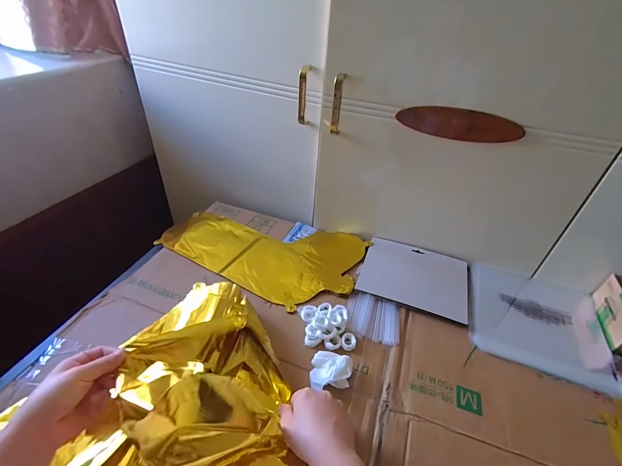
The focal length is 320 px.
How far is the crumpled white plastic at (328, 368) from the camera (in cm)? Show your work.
Opposite edges: (309, 371), (352, 371)
Real span ~ 5.9 cm
Span in the image = 352 - 309 = 43 px
Depth = focal length * real span / span in the image = 320 * 5.9 / 43 = 43.9 cm
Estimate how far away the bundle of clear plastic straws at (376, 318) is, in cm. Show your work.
Opposite edges: (353, 292), (398, 343)
Real span ~ 11.2 cm
Span in the image = sqrt((398 - 353)**2 + (343 - 292)**2) = 68 px
Depth = focal length * real span / span in the image = 320 * 11.2 / 68 = 52.7 cm
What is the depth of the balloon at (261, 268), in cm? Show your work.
Opposite edges: (155, 242), (348, 270)
Real span ~ 39.7 cm
Span in the image = sqrt((348 - 155)**2 + (270 - 242)**2) = 195 px
Depth = focal length * real span / span in the image = 320 * 39.7 / 195 = 65.1 cm
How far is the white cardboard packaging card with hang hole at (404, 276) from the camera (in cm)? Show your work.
Opposite edges: (359, 268), (468, 302)
Real span ~ 21.7 cm
Span in the image = sqrt((468 - 359)**2 + (302 - 268)**2) = 114 px
Depth = focal length * real span / span in the image = 320 * 21.7 / 114 = 60.9 cm
